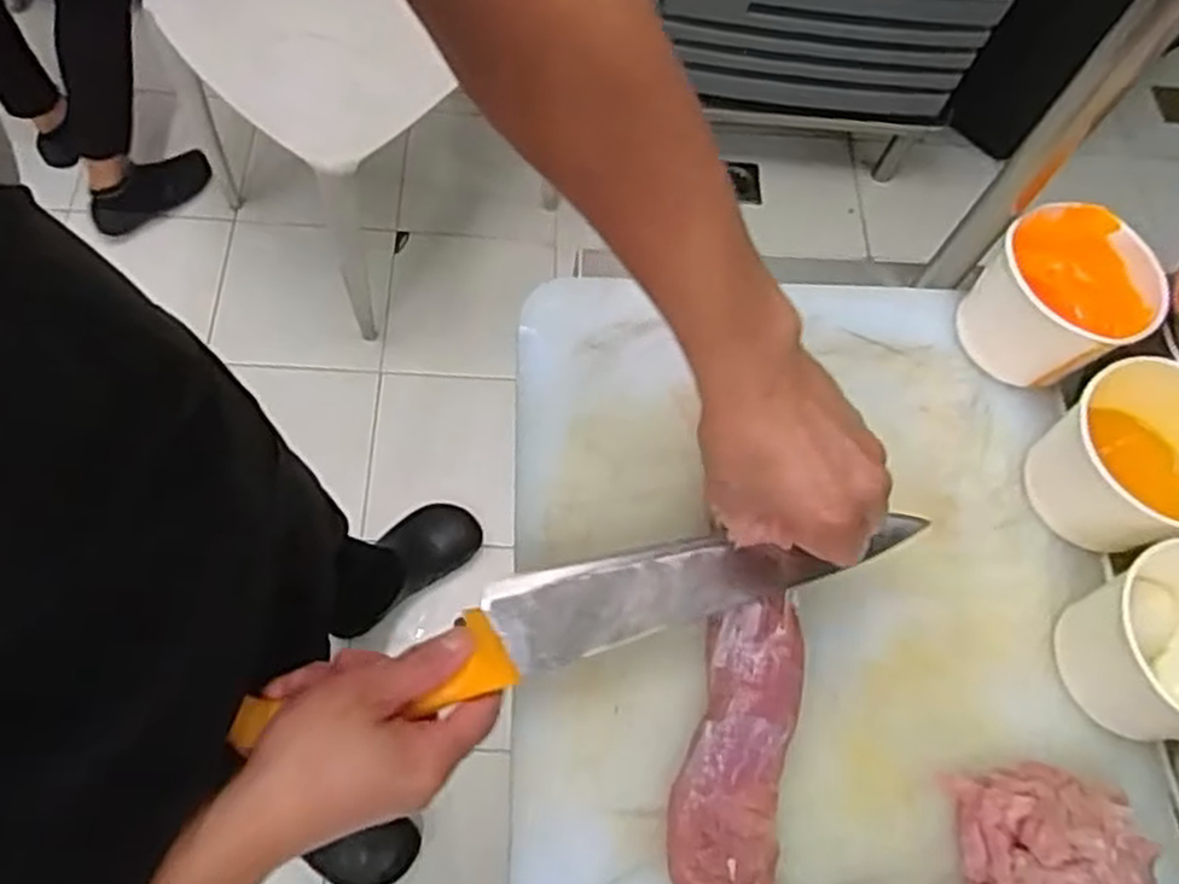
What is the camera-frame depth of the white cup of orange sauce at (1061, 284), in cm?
55.5
